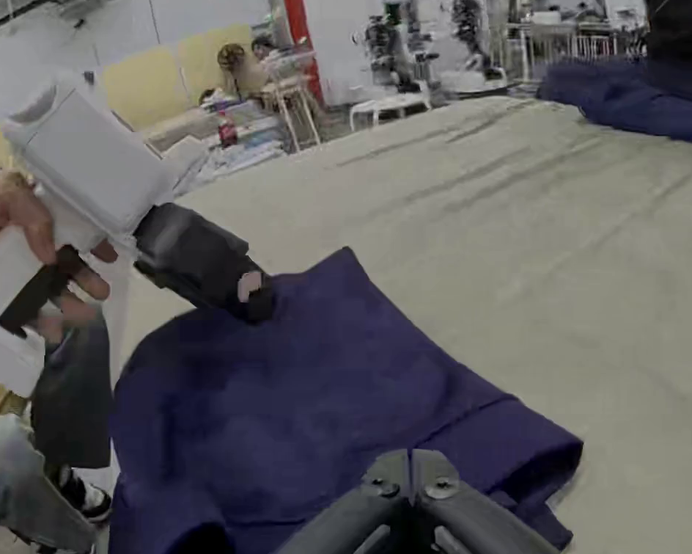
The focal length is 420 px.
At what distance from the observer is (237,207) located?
2.574 feet

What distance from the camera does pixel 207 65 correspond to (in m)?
4.514

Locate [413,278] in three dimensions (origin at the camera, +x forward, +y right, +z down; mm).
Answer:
(417, 67, 2)

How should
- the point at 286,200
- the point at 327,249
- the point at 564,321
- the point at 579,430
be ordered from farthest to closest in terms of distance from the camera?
the point at 286,200, the point at 327,249, the point at 564,321, the point at 579,430

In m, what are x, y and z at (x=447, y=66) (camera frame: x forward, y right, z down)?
(3.841, 0.982, -2.168)

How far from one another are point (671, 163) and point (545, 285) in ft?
1.380

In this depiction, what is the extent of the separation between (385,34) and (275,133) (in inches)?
64.35

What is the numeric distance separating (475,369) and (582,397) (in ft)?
0.268

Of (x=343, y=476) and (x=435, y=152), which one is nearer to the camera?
(x=343, y=476)

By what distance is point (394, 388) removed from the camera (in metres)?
0.280

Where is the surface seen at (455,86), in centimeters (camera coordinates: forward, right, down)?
(375.5, 103.7, -189.0)

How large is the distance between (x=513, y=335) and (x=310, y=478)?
7.40 inches

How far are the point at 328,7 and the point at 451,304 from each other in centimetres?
441.2

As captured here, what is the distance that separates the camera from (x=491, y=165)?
0.650 m

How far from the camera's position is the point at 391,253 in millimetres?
473

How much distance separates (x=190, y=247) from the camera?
28.2 centimetres

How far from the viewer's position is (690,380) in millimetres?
215

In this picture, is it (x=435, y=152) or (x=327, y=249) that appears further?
(x=435, y=152)

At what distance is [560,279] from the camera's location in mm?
353

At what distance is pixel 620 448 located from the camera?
7.83 inches

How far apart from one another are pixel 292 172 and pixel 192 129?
2669 mm

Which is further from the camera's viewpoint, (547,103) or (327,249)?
(547,103)

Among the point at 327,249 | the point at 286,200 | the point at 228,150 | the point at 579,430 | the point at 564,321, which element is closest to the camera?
the point at 579,430
